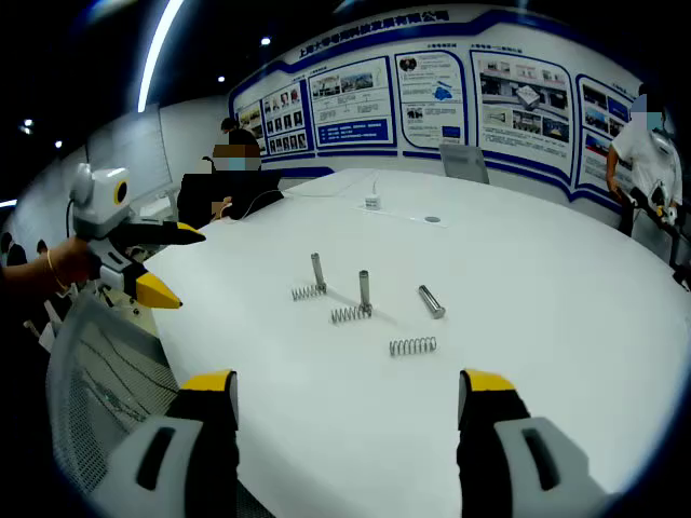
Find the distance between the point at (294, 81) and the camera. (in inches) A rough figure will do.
The camera is 91 in from the point at (294, 81).

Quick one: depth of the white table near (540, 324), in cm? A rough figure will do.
Looks like 23 cm.

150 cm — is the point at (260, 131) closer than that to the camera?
no

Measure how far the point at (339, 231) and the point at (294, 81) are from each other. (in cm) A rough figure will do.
About 319 cm, straight-line.

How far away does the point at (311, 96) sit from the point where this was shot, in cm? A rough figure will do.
Depth: 235 cm.

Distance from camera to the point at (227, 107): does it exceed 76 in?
yes

